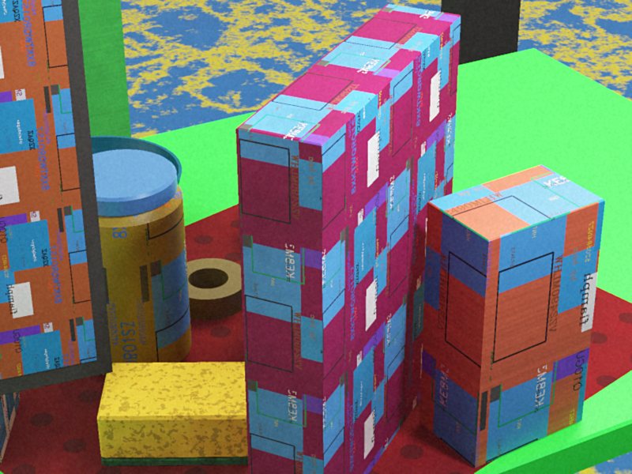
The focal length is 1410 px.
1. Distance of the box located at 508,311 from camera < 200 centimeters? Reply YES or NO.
YES
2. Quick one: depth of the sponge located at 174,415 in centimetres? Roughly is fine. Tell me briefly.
Somewhere near 93 centimeters.
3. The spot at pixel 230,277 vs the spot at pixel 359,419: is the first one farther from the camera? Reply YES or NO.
YES
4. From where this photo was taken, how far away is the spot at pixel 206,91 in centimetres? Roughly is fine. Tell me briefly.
Roughly 300 centimeters.
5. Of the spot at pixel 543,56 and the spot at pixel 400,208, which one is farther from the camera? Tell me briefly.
Farther: the spot at pixel 543,56
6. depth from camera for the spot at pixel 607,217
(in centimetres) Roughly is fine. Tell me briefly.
Somewhere near 124 centimeters.
